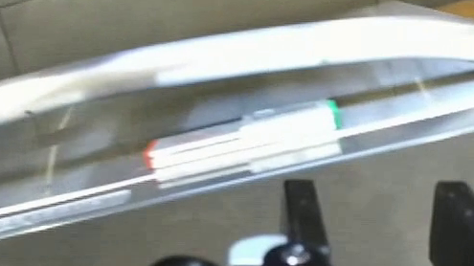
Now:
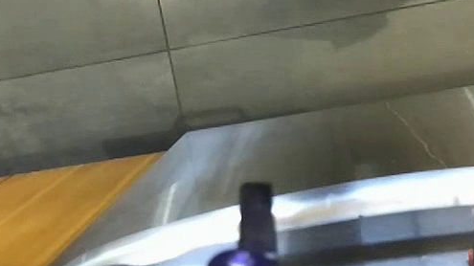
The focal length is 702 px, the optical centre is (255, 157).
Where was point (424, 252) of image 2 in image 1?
[125, 151]
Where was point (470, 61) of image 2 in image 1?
out of view
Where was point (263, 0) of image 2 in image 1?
out of view
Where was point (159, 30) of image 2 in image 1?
out of view
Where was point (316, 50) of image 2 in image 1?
out of view
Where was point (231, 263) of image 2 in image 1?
on the gripper
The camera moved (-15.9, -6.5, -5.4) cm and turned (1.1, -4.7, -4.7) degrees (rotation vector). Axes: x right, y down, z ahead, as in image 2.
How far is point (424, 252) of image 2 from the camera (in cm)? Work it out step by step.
Same point in image 1: (125, 151)
Lens distortion: small
Without the rotation = (125, 151) rotated by (-1.1, 4.7, 4.7) degrees = (184, 156)
Parallax in x = 184 - 424 = -240 px
Pixels from centre = 184 - 255 = -71 px
Depth = (focal length · move right - pixels from centre · move ahead) / parallax = (702 · (-15.9) - (-71) · (-5.4)) / (-240) = (-11161.8 - 383.4) / (-240) = -11545.2 / (-240) = 48.1 cm
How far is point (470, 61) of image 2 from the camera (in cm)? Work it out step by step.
Same point in image 1: out of view, so can't triangulate
Depth ≈ 120.8 cm
